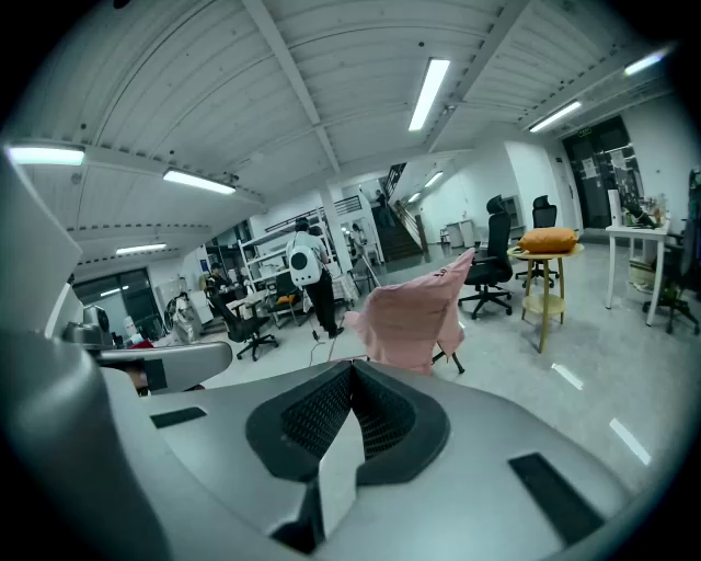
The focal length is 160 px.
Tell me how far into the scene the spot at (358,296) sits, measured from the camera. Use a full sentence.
Seen from the camera, the spot at (358,296) lies at a depth of 138.4 in.

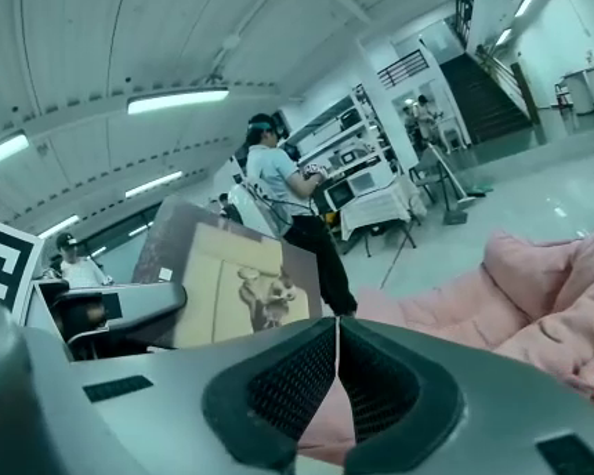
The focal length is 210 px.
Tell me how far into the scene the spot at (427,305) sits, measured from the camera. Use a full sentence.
Seen from the camera, the spot at (427,305) lies at a depth of 26.5 in.

